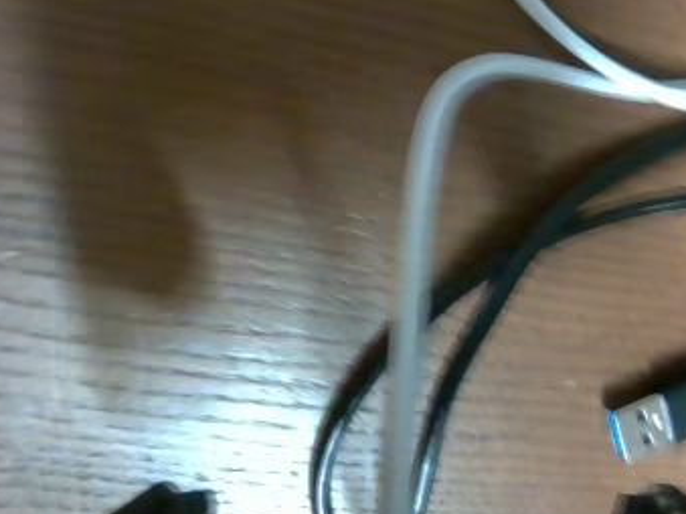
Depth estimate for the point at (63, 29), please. 11.0 cm
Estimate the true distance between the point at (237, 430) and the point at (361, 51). 7.6 cm
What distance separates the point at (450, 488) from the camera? 14.5 cm
